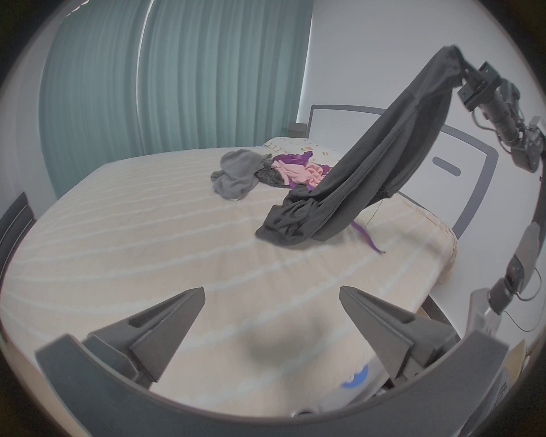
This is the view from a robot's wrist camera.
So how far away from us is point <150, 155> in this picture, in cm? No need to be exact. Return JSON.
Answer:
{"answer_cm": 93}
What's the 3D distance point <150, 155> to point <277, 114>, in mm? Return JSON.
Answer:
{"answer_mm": 1360}
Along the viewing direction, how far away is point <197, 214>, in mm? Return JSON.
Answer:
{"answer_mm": 370}
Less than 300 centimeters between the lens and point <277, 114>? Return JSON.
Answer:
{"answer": true}
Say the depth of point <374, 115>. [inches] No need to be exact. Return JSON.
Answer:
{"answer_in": 27}
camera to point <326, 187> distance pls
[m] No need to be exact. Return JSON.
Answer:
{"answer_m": 0.25}
